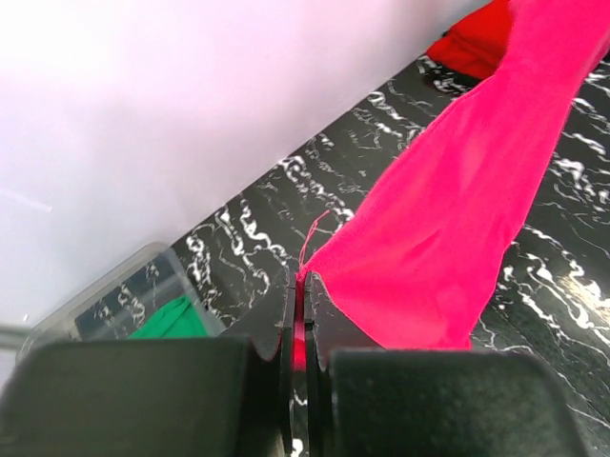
Am I right that point column 38, row 315 is closer to the camera than point column 274, row 37, or not? Yes or no?
Answer: No.
Roughly how far is the green t-shirt @ column 172, row 319 from point column 243, row 69 in the actual scene?
Answer: 0.41 metres.
Please tell me the depth of the green t-shirt @ column 172, row 319 as seen from the camera.
Answer: 0.62 metres.
Find the real distance, not the image one, between point column 101, row 65 and point column 172, row 92.
Answer: 0.09 metres.
depth check: point column 31, row 231 vs point column 101, row 65, which is farther
Answer: Point column 31, row 231.
